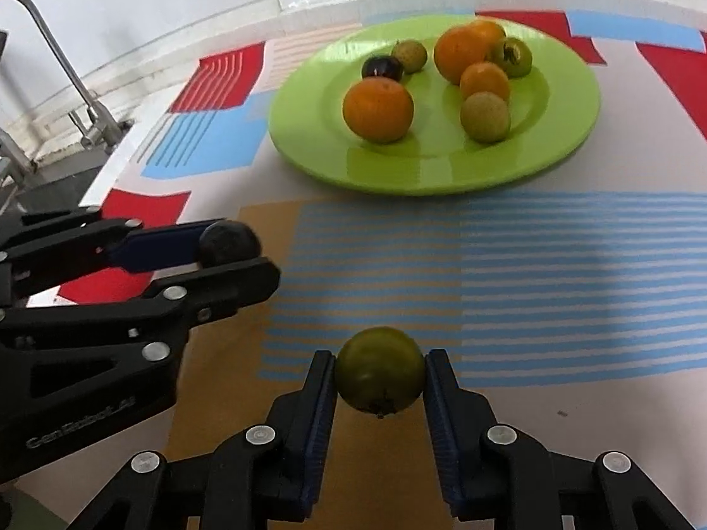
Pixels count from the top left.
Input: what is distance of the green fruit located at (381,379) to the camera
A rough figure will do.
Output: 10 centimetres from the camera.
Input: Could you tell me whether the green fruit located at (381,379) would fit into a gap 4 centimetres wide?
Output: Yep.
